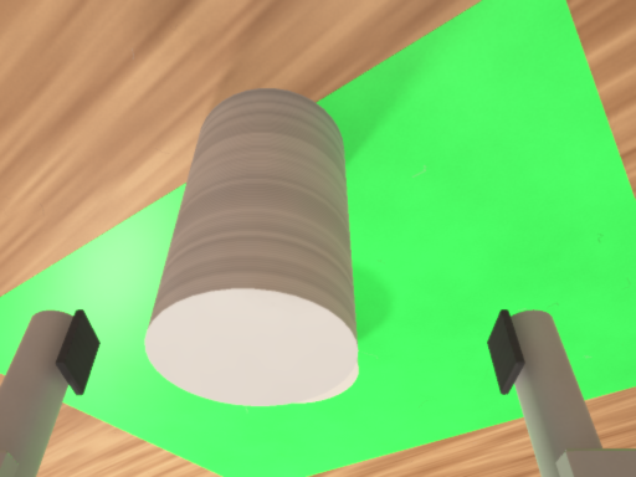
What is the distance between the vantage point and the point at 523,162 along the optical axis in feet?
0.541

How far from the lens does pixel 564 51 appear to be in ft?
0.457

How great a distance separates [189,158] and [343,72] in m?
0.055

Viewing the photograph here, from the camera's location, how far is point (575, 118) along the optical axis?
0.154 m

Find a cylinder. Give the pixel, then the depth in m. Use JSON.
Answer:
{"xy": [260, 258], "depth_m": 0.101}

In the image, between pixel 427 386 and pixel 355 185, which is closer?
pixel 355 185

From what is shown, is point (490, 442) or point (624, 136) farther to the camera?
point (490, 442)

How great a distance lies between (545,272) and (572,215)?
3.0 cm

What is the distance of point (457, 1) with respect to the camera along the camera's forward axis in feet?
0.427

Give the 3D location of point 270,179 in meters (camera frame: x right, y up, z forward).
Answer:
(-0.011, 0.013, 0.118)

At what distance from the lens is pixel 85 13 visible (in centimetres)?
13.2

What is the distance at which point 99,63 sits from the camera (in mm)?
141

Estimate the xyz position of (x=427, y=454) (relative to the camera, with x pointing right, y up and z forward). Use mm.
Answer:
(67, -131, 321)

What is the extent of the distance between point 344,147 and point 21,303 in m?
0.149

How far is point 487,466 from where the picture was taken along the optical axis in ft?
1.100

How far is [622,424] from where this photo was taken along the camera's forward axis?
29.4 cm

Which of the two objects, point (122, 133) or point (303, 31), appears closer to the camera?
point (303, 31)

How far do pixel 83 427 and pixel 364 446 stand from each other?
0.523ft
